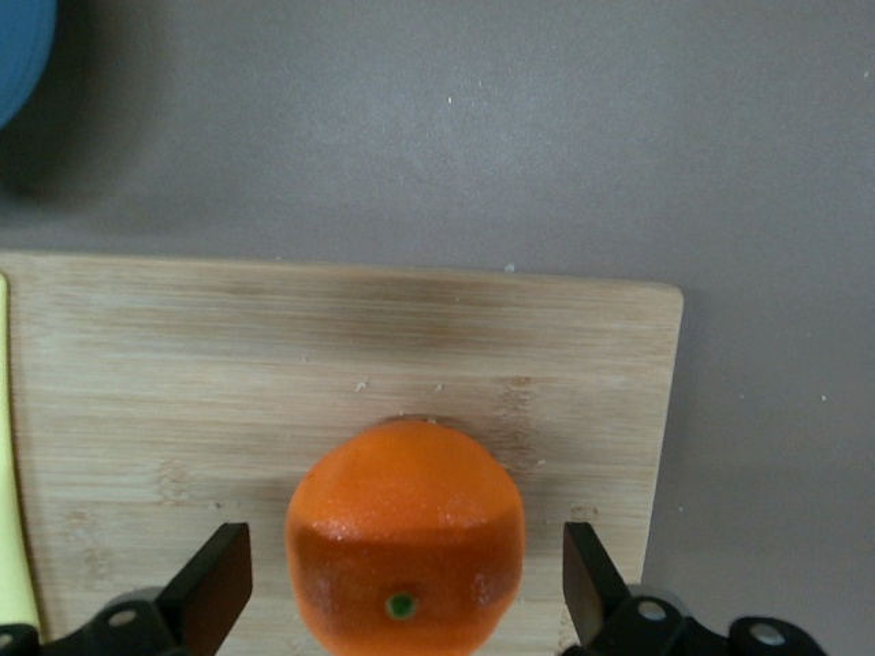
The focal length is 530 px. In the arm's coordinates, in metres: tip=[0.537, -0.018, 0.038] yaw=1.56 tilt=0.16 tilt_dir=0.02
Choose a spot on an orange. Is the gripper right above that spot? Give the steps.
Orange: pixel (405, 526)
Going straight down, the gripper lands at: (408, 534)
Gap right in the image ≈ 0.001 m
Gap up in the image ≈ 0.015 m
Image right, in the arm's axes = (cos(yaw), sin(yaw)) = (cos(1.56), sin(1.56)) = (0.011, 1.000)
Image up, in the arm's axes = (-sin(yaw), cos(yaw)) = (-1.000, 0.011)
Move = gap right × image right + gap up × image up = 0.001 × (0.011, 1.000) + 0.015 × (-1.000, 0.011) = (-0.015, 0.001) m
Target = tip + move = (0.537, -0.018) + (-0.015, 0.001) = (0.522, -0.017) m
Distance to move = √((-0.015)² + 0.001²) = 0.015 m
Lined up (within 0.02 m)? 0.015 < 0.02, so yes
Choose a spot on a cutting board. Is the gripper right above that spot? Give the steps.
Cutting board: pixel (181, 386)
Going straight down, the gripper lands at: (408, 534)
Gap right in the image ≈ -0.080 m
Gap up in the image ≈ 0.039 m
Image right, in the arm's axes = (cos(yaw), sin(yaw)) = (cos(1.56), sin(1.56)) = (0.011, 1.000)
Image up, in the arm's axes = (-sin(yaw), cos(yaw)) = (-1.000, 0.011)
Move = gap right × image right + gap up × image up = -0.080 × (0.011, 1.000) + 0.039 × (-1.000, 0.011) = (-0.040, -0.080) m
Target = tip + move = (0.537, -0.018) + (-0.040, -0.080) = (0.497, -0.098) m
Distance to move = √((-0.040)² + (-0.080)²) = 0.089 m
Lined up (within 0.02 m)? 0.089 ≥ 0.02, so no
